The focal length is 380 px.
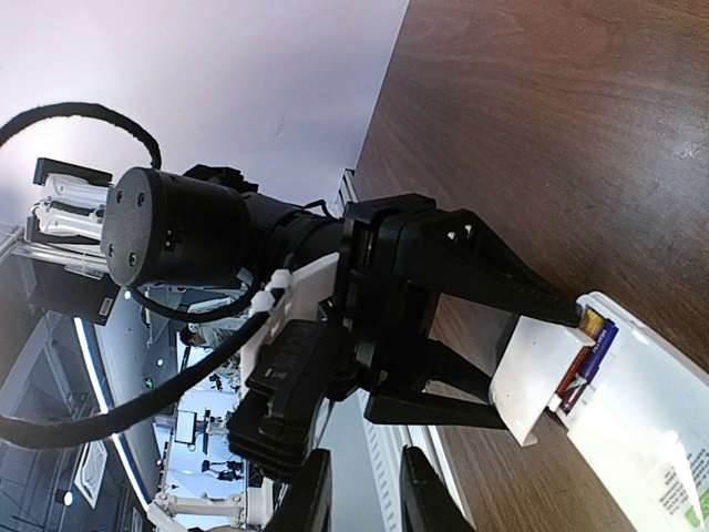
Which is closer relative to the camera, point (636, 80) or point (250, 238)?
point (636, 80)

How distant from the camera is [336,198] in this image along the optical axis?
2.371ft

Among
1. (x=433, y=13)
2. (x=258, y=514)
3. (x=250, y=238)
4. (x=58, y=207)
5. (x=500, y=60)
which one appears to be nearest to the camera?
(x=250, y=238)

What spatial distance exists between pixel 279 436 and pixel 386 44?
2.056ft

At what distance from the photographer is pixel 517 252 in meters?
0.209

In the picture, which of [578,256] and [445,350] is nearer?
[578,256]

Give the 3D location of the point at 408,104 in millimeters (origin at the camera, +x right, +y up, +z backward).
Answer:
(58, 192, -425)

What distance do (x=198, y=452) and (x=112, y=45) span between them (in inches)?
141.14

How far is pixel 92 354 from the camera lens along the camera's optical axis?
11.383 feet

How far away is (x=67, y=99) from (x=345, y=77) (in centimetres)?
52.9

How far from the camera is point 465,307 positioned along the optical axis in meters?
0.255

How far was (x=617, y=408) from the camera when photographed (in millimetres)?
109

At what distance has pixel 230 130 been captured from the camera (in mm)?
611

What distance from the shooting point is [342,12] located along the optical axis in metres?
0.519

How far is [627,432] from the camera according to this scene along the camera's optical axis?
102 millimetres

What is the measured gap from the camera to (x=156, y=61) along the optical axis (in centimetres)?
51.6

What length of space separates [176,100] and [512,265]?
2.065 feet

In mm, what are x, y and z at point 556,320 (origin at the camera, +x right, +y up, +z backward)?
(77, -22, -133)

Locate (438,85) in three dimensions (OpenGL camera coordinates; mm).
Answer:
(80, 181, -349)

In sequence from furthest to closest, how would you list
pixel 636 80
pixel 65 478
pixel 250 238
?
1. pixel 65 478
2. pixel 250 238
3. pixel 636 80

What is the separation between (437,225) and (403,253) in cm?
1.9

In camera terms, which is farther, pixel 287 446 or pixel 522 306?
pixel 522 306

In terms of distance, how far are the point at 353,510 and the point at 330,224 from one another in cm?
35.3
